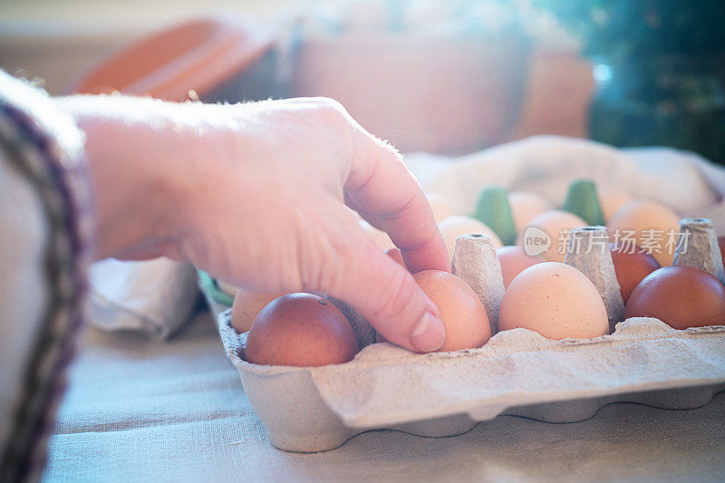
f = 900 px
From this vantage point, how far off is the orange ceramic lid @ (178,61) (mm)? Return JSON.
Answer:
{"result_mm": 861}
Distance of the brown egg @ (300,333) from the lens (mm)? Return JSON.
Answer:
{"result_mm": 378}
